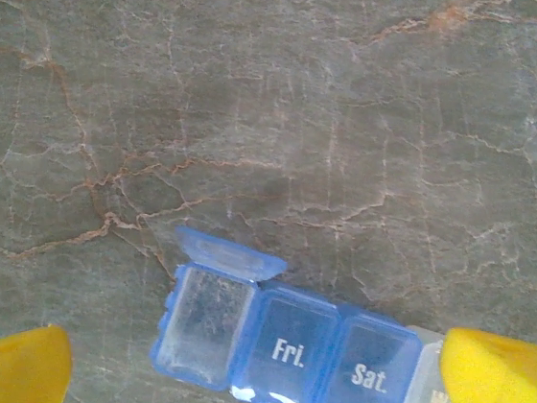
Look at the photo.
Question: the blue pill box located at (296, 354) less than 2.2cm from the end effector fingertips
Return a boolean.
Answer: false

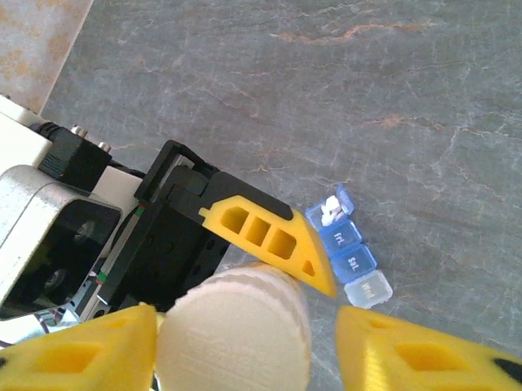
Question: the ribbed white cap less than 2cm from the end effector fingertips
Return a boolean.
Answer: true

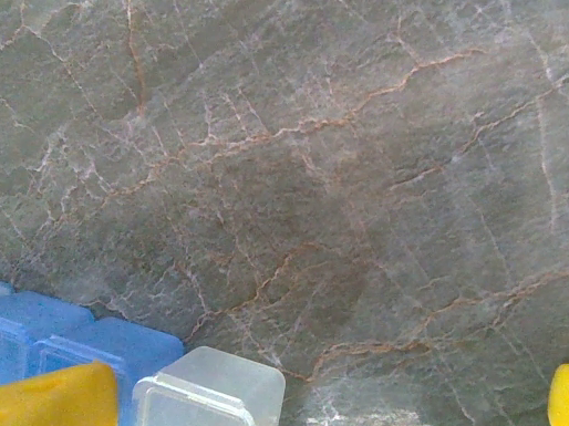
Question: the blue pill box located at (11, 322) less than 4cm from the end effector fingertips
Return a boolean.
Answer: false

